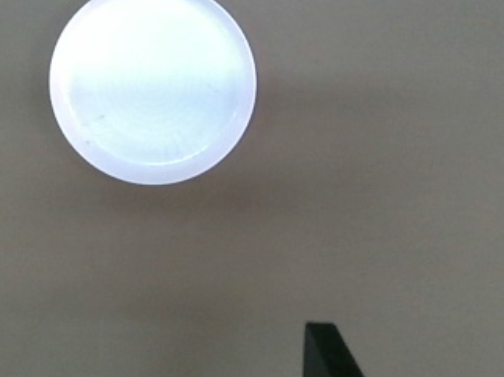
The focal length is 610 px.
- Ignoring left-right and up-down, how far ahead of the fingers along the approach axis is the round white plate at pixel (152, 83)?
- It's 397mm.
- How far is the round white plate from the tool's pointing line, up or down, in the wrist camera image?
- Nudge it 44mm up.
